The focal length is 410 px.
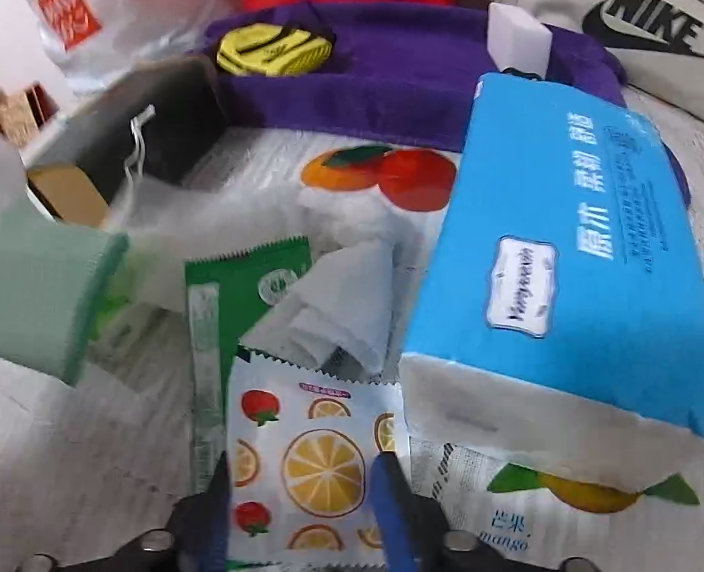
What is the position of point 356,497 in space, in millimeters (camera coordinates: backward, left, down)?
(-108, -2, 61)

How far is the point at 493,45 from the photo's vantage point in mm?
290

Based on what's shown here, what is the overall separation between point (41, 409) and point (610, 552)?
24.4 cm

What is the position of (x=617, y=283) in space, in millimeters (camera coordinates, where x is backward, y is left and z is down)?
(-88, -67, -4)

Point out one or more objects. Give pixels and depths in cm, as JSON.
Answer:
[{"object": "crumpled white cloth", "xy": [341, 306], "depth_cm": 14.6}, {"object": "blue tissue pack", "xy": [567, 266], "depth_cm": 9.3}, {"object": "green sachet", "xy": [207, 333], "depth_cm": 15.1}]

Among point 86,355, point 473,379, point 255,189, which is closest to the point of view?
point 473,379

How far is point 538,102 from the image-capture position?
0.14 m

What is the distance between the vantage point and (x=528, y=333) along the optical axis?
3.33 inches

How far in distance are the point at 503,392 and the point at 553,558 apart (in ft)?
0.22

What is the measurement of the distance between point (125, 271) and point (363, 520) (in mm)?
143

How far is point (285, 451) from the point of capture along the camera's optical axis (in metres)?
0.11

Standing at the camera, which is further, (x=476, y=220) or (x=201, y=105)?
(x=201, y=105)

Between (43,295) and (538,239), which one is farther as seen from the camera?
(43,295)

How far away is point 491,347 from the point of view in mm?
85

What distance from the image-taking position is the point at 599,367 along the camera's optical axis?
78 millimetres

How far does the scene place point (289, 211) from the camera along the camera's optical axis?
20.3 cm

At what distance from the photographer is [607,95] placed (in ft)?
0.68

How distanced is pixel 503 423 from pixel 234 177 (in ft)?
0.66
